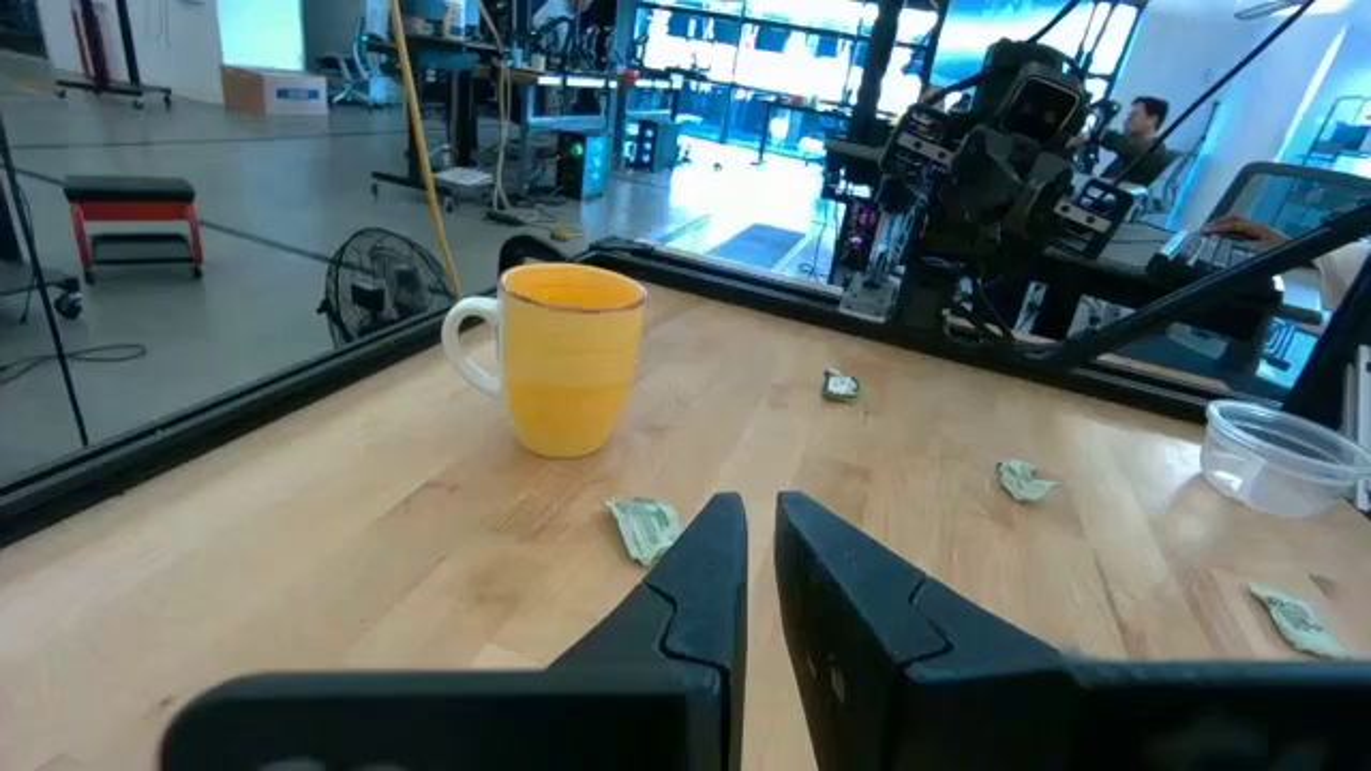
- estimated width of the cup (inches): 4.7
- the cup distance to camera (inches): 14.8
